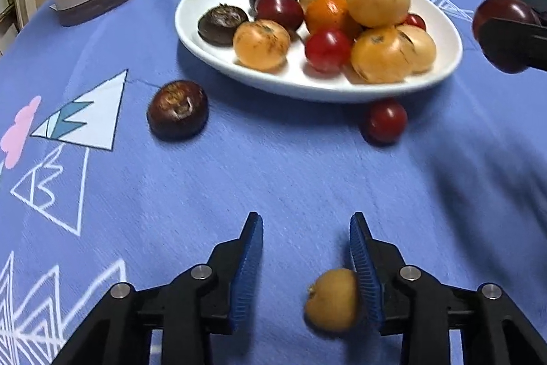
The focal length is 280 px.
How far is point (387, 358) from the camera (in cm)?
10.0
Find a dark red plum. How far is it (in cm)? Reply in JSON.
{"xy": [499, 15], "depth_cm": 9.5}
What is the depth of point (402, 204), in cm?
15.1
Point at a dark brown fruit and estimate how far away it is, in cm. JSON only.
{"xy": [178, 110], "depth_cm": 15.5}
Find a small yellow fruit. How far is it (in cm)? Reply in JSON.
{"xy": [332, 301], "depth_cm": 9.6}
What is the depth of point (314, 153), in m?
0.167
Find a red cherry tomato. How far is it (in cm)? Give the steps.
Position in the image: (385, 120)
Edges: (367, 114), (403, 132)
Apparent size = √((403 - 367)² + (132 - 114)²) = 40 px
Real size ≈ 2.5 cm
Distance = focal length · real size / apparent size = 280 · 2.5 / 40 = 17.5 cm
